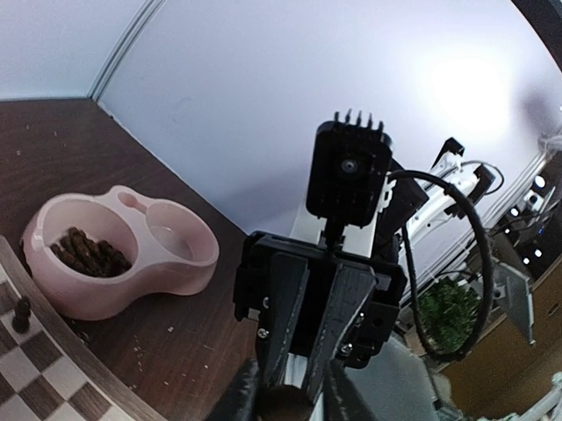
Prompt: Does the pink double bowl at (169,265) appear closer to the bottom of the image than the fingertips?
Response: No.

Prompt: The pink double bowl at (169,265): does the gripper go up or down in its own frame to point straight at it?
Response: Down.

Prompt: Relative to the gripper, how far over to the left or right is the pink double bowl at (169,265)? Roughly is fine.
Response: Left 16 cm.

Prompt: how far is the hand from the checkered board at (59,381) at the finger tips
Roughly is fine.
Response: 22 cm.

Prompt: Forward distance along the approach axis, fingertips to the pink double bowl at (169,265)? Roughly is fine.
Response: 23 cm.

